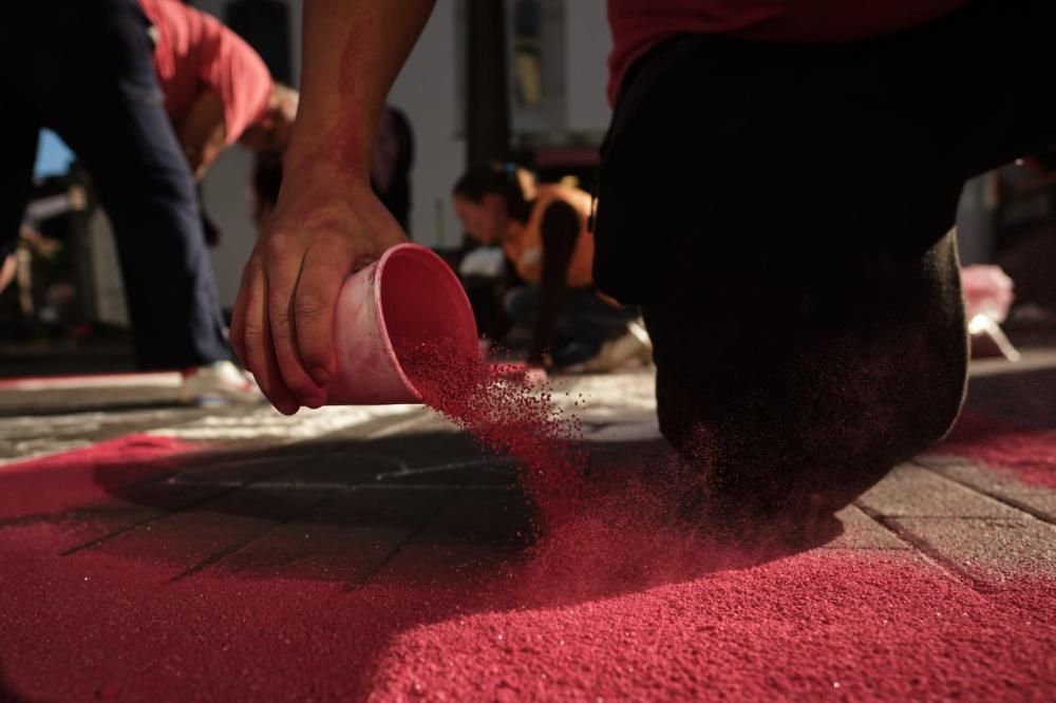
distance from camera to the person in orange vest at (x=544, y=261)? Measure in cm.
388
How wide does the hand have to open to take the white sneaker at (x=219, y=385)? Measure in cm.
11
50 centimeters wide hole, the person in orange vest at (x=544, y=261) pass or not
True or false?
True.
